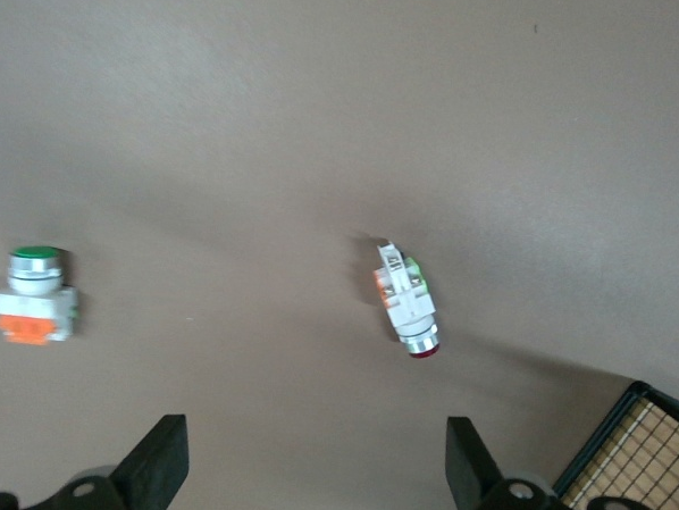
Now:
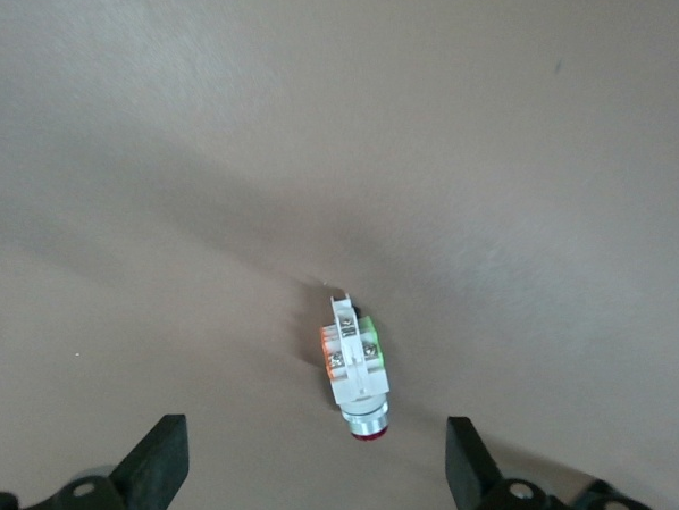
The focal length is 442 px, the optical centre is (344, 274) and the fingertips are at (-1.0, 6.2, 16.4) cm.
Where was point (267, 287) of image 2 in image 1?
[326, 246]
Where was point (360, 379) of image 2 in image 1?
[410, 303]
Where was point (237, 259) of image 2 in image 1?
[300, 226]
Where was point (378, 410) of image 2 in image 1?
[428, 330]
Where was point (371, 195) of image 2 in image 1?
[398, 160]
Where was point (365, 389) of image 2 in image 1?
[415, 311]
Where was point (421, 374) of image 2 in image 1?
[461, 301]
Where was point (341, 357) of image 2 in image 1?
[392, 288]
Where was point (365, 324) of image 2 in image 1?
[408, 261]
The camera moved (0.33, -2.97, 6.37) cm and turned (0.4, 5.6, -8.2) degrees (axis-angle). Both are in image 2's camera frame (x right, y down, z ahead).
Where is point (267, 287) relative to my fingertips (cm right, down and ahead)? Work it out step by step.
Match in image 1: (326, 246)
Lens distortion: small
Corrected for the turn = (326, 246) rotated by (-0.4, -5.6, 8.2) degrees = (287, 243)
Parallax in y = 243 − 287 = -44 px
Pixels from centre = 243 − 274 = -31 px
Depth = (focal length × move down − pixels from centre × move ahead) ÷ parallax = (442 × (-2.97) − (-31) × 6.37) ÷ (-44) = (-1312.74 − (-197.47)) ÷ (-44) = -1115.27 ÷ (-44) = 25.3 cm
Right of the camera = (x − centre x) × depth ÷ focal length = (267 − 344) × 25.3 ÷ 442 = -4.4 cm
Down from the camera = (y − centre y) × depth ÷ focal length = (287 − 274) × 25.3 ÷ 442 = 0.7 cm
Offset = (right, down, depth) − fingertips = (-4.4, 0.7, 25.3) − (-1.0, 6.2, 16.4) = (-3.4, -5.5, 8.9) cm
Is that point where the fingertips would close? no
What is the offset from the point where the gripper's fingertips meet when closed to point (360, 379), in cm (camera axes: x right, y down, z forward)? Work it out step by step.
Match in image 1: (410, 303)
Lens distortion: small
Corrected for the turn = (410, 303) rotated by (-0.4, -5.6, 8.2) degrees = (362, 312)
Parallax in y = 312 − 379 = -67 px
Pixels from centre = 312 − 274 = 38 px
Depth = (focal length × move down − pixels from centre × move ahead) ÷ parallax = (442 × (-2.97) − 38 × 6.37) ÷ (-67) = (-1312.74 − 242.06) ÷ (-67) = -1554.8 ÷ (-67) = 23.2 cm
Right of the camera = (x − centre x) × depth ÷ focal length = (360 − 344) × 23.2 ÷ 442 = 0.8 cm
Down from the camera = (y − centre y) × depth ÷ focal length = (379 − 274) × 23.2 ÷ 442 = 5.5 cm
Offset = (right, down, depth) − fingertips = (0.8, 5.5, 23.2) − (-1.0, 6.2, 16.4) = (1.8, -0.7, 6.8) cm
Is that point where the fingertips would close? no
